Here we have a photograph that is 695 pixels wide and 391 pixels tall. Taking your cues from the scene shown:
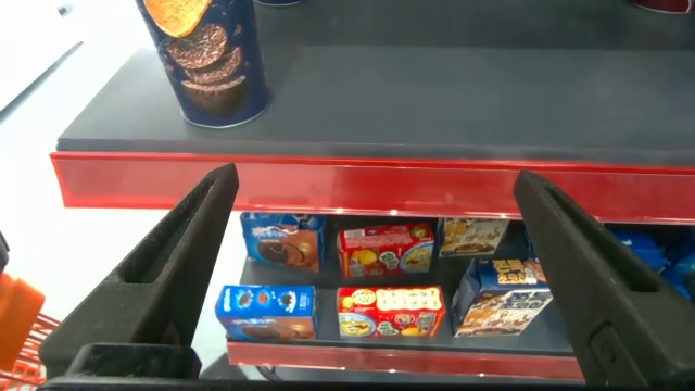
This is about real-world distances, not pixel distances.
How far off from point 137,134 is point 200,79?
0.059m

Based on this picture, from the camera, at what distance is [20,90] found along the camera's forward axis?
1.736 m

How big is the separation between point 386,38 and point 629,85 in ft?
0.655

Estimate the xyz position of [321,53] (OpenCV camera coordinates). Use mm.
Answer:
(-21, -124, 304)

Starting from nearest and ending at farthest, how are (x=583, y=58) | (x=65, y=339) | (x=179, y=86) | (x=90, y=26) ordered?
(x=65, y=339) < (x=179, y=86) < (x=583, y=58) < (x=90, y=26)

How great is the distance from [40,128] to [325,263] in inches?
69.05

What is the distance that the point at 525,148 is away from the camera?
225 mm

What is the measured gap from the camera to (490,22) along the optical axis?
34.8 cm

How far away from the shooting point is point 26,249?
127.5cm

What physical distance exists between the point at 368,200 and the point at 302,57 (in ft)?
0.485

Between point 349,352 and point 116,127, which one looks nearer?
point 116,127

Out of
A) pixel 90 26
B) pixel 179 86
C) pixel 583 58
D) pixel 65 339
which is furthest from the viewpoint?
pixel 90 26

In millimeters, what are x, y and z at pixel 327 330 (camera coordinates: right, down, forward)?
(-28, 195, 524)

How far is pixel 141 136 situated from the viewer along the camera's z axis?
0.231 metres

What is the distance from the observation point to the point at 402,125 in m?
0.241

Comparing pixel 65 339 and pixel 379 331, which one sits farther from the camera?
pixel 379 331

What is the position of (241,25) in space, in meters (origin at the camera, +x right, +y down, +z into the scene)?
(-0.062, -0.103, 0.210)

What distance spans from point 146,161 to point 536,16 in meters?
0.382

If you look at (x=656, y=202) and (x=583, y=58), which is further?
(x=583, y=58)

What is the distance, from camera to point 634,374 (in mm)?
72

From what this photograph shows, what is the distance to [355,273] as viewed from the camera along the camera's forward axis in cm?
57.7

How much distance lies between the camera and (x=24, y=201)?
139.6 centimetres

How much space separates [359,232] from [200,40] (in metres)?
0.395
